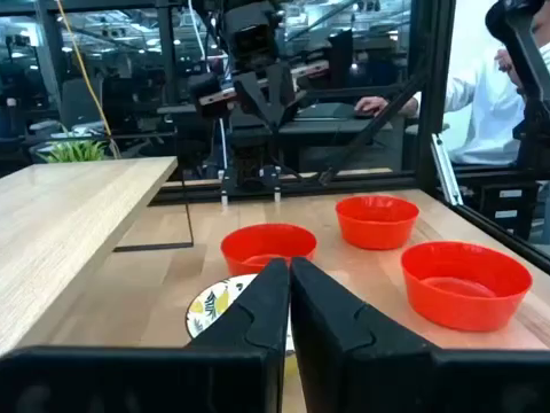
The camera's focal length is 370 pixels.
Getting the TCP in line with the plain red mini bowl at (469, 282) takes 0.237 m right and 0.169 m down.
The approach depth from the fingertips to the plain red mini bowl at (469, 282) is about 0.276 m.
